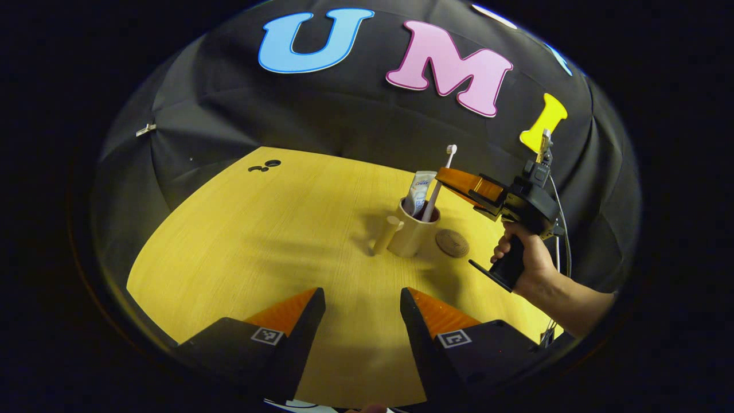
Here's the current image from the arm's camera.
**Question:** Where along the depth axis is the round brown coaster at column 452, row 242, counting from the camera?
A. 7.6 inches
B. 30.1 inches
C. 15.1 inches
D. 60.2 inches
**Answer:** C

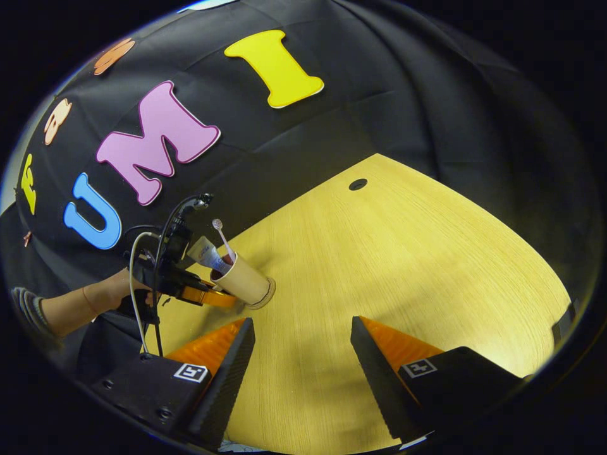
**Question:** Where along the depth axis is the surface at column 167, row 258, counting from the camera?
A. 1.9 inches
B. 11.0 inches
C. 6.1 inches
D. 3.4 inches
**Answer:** B

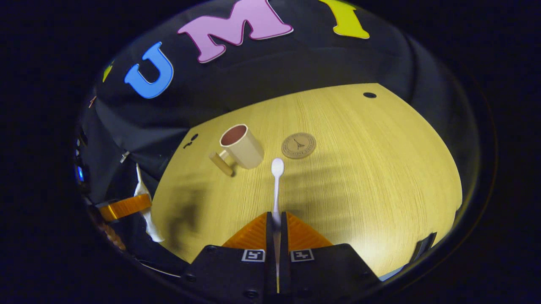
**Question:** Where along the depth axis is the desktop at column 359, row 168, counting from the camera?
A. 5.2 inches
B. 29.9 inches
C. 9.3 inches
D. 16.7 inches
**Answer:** C

